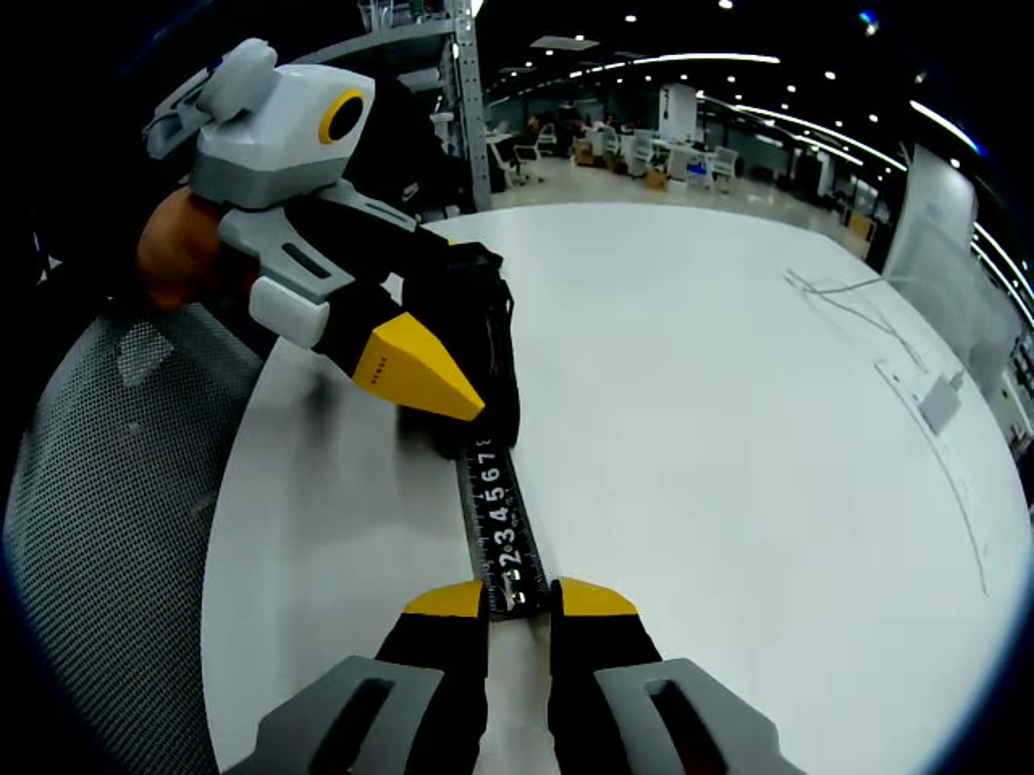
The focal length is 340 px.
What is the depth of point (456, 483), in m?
0.16
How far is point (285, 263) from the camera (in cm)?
9.7
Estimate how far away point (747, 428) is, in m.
0.16
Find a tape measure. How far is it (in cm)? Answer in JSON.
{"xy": [504, 556], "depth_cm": 11.4}
